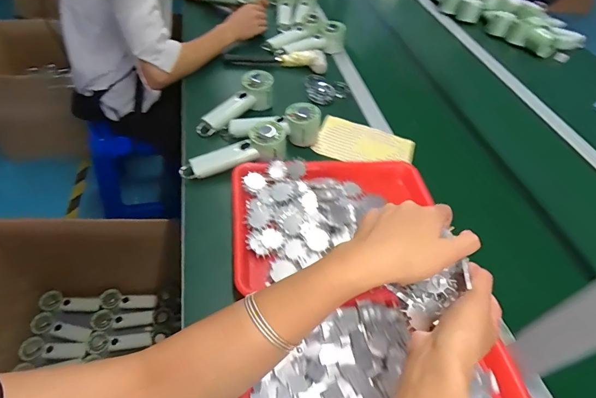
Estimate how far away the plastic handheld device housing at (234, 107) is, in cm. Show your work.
Edges: (196, 127), (272, 92)
Physical size ≈ 17.9 cm
Size in pixels = √((272 − 196)² + (127 − 92)²) = 84 px
Focal length ≈ 360 px
Depth = focal length × physical size / size in pixels = 360 × 17.9 / 84 = 76.7 cm
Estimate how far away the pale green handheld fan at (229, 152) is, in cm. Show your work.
Edges: (183, 178), (287, 123)
Physical size ≈ 21.7 cm
Size in pixels = √((287 − 183)² + (178 − 123)²) = 118 px
Depth = focal length × physical size / size in pixels = 360 × 21.7 / 118 = 66.2 cm
